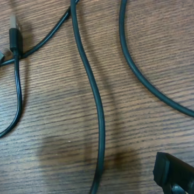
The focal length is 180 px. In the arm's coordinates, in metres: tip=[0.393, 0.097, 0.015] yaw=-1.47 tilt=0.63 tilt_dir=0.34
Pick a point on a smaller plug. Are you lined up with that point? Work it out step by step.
Smaller plug: at (13, 32)
Going straight down, the gripper lands at: (81, 154)
Error right in the picture ≈ -0.049 m
Error up in the picture ≈ 0.087 m
Picture right, in the arm's axes = (cos(yaw), sin(yaw)) = (cos(-1.47), sin(-1.47)) = (0.101, -0.995)
Picture up, in the arm's axes = (-sin(yaw), cos(yaw)) = (0.995, 0.101)
Move = error right × picture right + error up × picture up = -0.049 × (0.101, -0.995) + 0.087 × (0.995, 0.101) = (0.082, 0.058) m
Goal = tip + move = (0.393, 0.097) + (0.082, 0.058) = (0.475, 0.155) m
Distance to move = √(0.082² + 0.058²) = 0.100 m
Lined up (within 0.02 m)? 0.100 ≥ 0.02, so no
